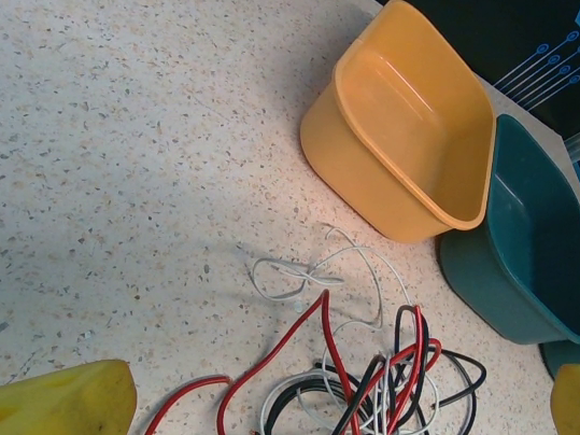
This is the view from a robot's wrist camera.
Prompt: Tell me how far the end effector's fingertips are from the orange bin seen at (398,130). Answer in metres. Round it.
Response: 0.37

